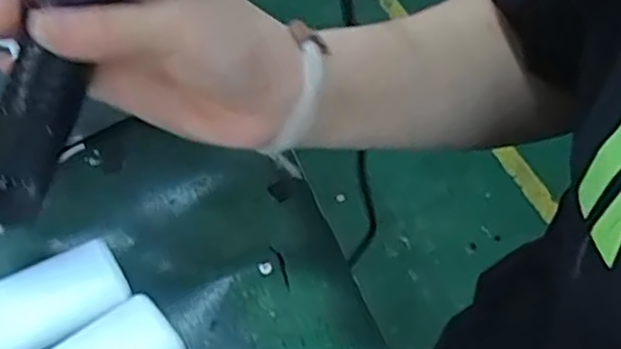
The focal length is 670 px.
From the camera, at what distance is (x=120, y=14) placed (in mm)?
269

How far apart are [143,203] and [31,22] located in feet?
0.49

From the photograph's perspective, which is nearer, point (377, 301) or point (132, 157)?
point (132, 157)

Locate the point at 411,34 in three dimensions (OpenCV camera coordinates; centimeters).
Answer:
(5.3, -7.4, 35.3)

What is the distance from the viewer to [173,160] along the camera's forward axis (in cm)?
40.5

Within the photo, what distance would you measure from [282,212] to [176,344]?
0.10m

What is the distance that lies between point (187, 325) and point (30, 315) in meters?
0.08

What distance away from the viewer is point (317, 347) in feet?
1.07

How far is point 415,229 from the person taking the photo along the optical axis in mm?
1255

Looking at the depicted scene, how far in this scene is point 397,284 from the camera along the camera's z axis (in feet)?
3.87

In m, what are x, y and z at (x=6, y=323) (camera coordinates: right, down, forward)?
(-0.146, 0.072, 0.315)

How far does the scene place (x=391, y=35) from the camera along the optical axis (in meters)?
0.35

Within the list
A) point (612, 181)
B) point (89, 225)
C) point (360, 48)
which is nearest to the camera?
point (612, 181)

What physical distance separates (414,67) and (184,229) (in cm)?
15.6

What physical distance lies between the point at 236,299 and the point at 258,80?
0.12 m

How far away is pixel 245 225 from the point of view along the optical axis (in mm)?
374

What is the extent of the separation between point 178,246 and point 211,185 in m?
0.04

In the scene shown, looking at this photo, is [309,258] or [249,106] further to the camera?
[309,258]

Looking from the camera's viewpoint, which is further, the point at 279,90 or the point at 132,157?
the point at 132,157

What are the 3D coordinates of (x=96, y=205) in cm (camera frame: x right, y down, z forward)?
(-12.4, 1.8, 38.1)

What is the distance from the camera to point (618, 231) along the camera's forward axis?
235 mm

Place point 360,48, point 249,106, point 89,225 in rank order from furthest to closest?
point 89,225 > point 360,48 > point 249,106

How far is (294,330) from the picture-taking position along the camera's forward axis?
1.094ft
